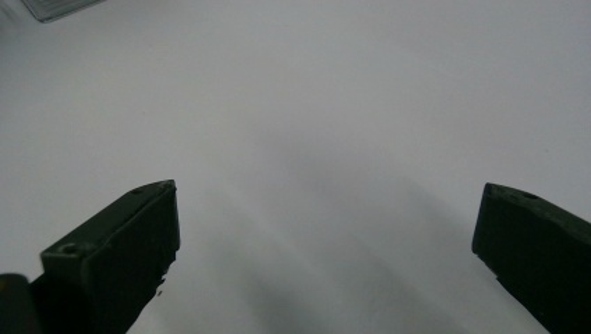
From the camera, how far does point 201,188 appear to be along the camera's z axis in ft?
0.505

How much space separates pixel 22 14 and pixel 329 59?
28.1 cm

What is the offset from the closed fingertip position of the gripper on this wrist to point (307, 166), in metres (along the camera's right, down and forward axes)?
(-0.003, -0.007, 0.046)

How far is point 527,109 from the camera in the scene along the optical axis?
17.3cm

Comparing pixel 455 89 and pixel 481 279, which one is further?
pixel 455 89

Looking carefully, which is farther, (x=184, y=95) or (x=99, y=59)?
(x=99, y=59)

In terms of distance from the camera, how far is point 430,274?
0.123 m

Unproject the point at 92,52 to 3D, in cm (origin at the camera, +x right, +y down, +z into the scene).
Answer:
(-15.7, -8.9, 23.2)

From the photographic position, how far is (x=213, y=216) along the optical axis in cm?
14.4

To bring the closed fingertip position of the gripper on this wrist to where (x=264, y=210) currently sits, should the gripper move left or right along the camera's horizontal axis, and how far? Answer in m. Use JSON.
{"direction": "left", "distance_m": 0.024}

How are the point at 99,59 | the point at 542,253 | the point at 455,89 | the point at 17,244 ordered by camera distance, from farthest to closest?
the point at 99,59 > the point at 455,89 > the point at 17,244 > the point at 542,253

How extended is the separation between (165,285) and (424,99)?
17.0cm

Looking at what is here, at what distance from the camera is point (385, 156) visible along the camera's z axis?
6.26 inches

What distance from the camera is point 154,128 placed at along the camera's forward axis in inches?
7.11

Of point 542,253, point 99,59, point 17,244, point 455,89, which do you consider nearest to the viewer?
point 542,253

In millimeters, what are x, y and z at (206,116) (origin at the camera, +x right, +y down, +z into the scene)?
(-54, -31, 184)

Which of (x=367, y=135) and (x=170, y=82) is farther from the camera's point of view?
(x=170, y=82)

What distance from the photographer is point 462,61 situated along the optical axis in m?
0.201

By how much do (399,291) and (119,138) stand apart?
169mm

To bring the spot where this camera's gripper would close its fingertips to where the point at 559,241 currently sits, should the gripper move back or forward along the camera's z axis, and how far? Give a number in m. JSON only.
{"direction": "back", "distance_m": 0.048}

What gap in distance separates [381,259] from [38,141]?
20.5 cm

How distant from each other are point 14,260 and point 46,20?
230 mm

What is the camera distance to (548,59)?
0.198m

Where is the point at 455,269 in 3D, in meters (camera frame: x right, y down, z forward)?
(0.065, 0.042, 0.124)

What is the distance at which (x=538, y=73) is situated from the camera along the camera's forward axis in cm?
19.1

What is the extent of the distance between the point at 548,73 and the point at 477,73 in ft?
0.141

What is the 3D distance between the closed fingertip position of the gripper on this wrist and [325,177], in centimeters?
4.2
